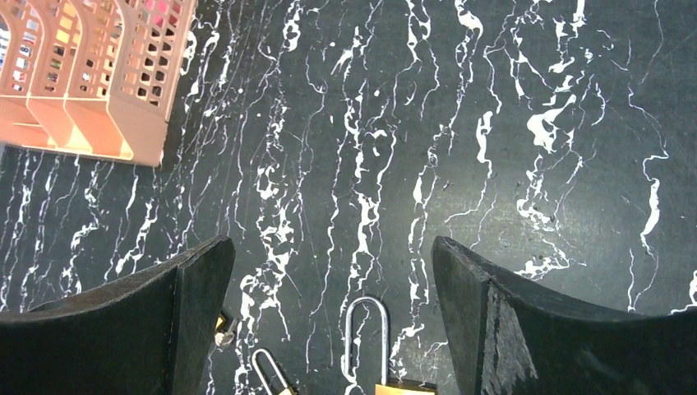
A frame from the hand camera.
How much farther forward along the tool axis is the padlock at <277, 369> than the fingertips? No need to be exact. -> Around 0.03 m to go.
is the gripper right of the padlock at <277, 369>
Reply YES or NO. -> YES
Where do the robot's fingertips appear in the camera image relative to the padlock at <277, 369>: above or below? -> The robot's fingertips appear above the padlock at <277, 369> in the camera image.
